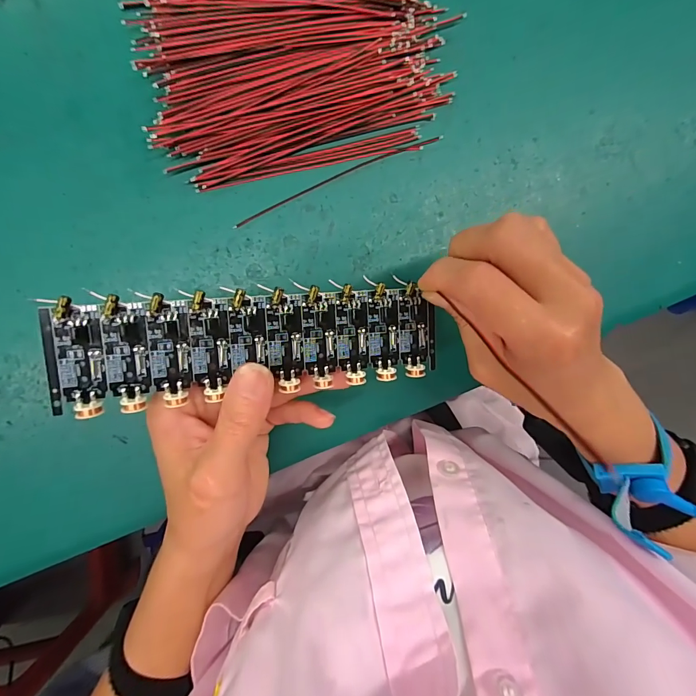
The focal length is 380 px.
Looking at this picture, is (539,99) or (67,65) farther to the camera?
(539,99)

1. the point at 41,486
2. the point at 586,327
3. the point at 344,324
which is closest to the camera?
the point at 586,327

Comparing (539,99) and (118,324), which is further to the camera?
(539,99)

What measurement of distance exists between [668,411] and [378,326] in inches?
56.29

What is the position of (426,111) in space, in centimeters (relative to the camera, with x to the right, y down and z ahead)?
(4.7, -14.2, 21.6)

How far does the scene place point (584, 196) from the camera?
0.777 ft

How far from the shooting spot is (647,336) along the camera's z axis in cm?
114.4

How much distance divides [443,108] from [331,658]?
11.04 inches

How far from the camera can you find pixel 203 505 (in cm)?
15.7

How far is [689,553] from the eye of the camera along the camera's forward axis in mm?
214

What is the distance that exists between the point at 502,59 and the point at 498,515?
26.2 centimetres

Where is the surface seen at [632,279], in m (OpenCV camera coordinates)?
(0.190, -0.047, 0.248)

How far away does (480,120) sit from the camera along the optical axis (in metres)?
0.22

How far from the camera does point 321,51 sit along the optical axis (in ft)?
0.64

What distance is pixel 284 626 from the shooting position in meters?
0.17

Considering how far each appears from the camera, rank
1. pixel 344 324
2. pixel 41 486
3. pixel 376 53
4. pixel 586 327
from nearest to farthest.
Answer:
pixel 586 327 → pixel 344 324 → pixel 376 53 → pixel 41 486

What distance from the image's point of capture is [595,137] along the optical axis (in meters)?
0.23

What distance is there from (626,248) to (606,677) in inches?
9.07

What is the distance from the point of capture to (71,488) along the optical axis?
0.23 m

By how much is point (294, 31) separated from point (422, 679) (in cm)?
30.7

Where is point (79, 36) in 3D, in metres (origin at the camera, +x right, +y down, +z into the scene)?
(-0.141, -0.164, 0.189)

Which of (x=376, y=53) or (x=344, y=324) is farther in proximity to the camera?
(x=376, y=53)

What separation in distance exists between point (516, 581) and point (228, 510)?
12.8 centimetres
